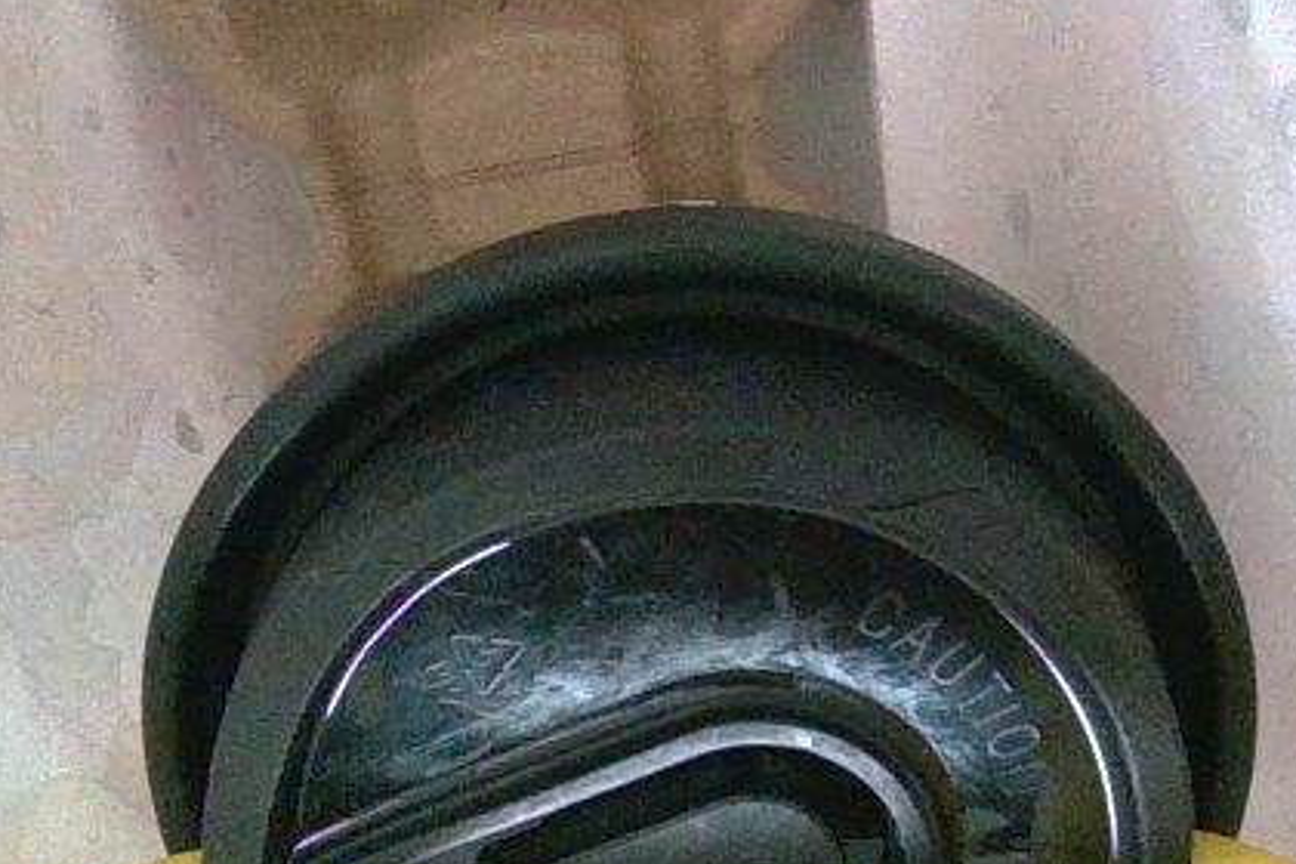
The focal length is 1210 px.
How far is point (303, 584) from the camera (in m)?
0.079
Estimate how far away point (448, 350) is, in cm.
8.8
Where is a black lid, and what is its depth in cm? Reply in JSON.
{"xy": [698, 643], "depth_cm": 7.8}
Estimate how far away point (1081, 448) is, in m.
0.091
